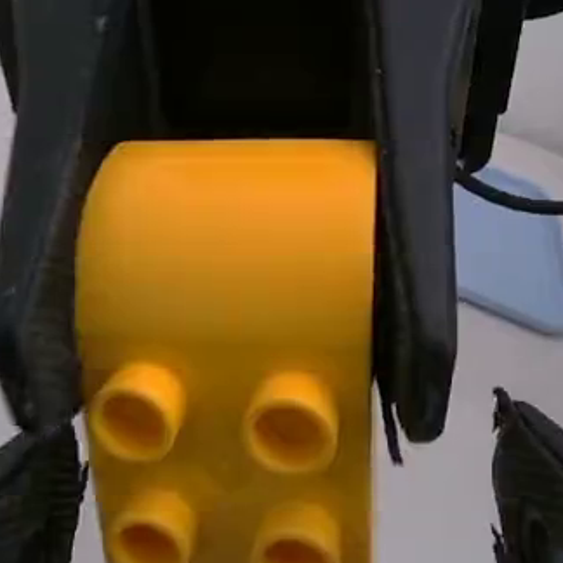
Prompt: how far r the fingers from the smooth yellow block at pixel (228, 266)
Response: Approx. 4.0cm.

